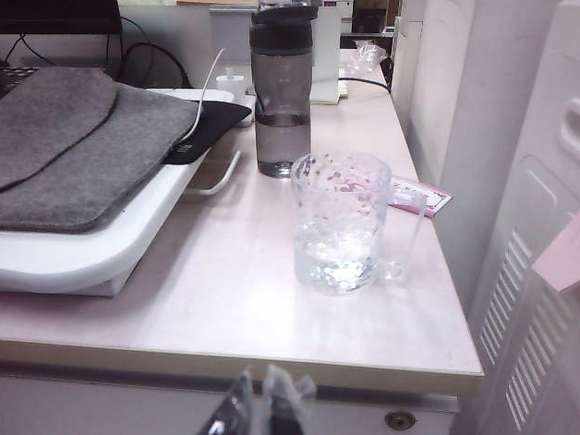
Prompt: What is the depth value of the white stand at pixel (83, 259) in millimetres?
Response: 294 mm

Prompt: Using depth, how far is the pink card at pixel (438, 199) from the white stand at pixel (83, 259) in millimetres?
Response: 357 mm

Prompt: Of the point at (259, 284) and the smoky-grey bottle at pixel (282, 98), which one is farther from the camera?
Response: the smoky-grey bottle at pixel (282, 98)

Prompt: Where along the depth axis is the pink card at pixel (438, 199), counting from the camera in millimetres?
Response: 467 mm

